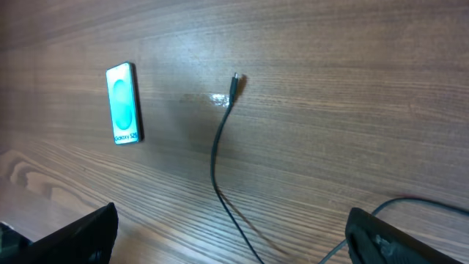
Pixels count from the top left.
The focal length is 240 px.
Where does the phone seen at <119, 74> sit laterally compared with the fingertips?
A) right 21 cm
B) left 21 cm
B) left 21 cm
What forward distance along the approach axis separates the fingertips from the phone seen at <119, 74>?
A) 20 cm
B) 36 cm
B) 36 cm
